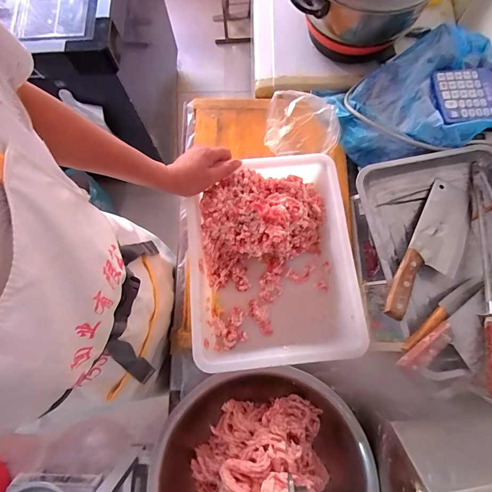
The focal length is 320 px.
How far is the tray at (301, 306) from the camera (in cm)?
63.0
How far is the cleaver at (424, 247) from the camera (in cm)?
59.0
